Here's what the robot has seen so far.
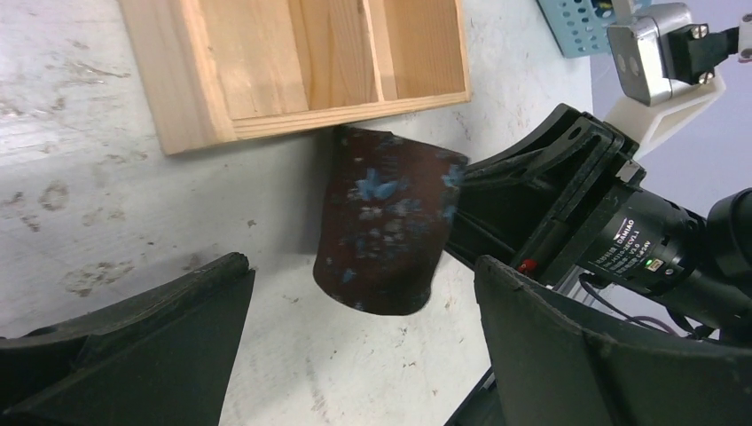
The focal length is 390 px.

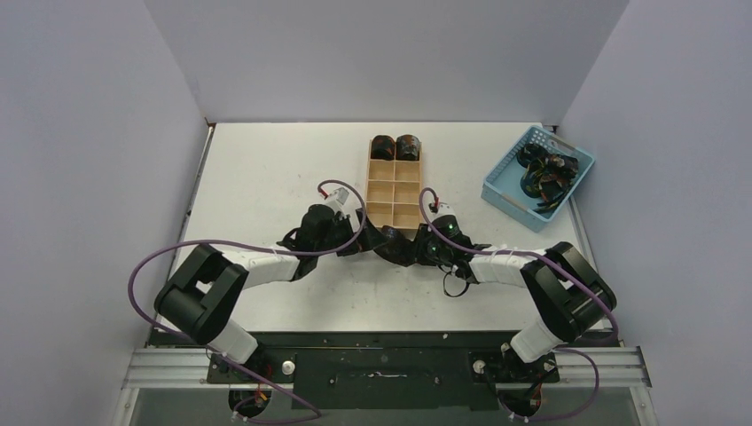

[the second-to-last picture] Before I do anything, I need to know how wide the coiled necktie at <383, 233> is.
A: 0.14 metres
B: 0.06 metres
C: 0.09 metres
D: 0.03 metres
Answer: B
